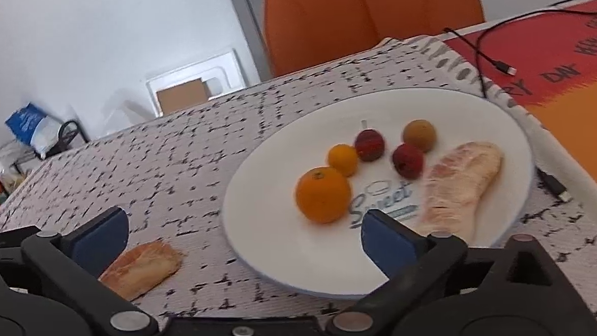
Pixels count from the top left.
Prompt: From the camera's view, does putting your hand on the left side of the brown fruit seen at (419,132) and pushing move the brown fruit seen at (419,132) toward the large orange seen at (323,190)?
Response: No.

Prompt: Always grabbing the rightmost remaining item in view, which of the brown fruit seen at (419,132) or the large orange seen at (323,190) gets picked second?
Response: The large orange.

